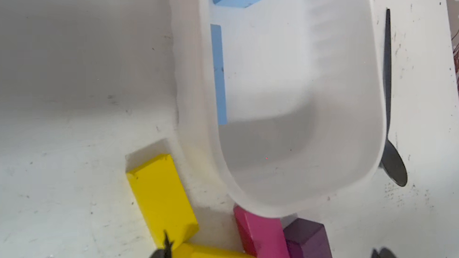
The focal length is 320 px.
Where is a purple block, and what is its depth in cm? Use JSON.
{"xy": [309, 240], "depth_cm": 23.6}
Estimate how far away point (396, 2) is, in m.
0.434
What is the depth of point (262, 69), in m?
0.262
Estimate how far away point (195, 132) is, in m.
0.172
